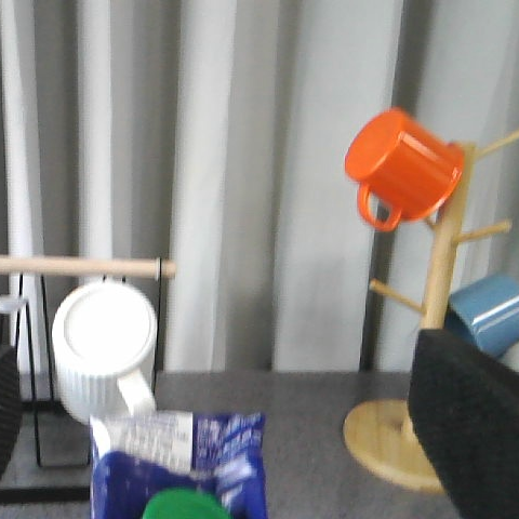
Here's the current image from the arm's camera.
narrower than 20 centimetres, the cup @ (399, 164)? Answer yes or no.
Yes

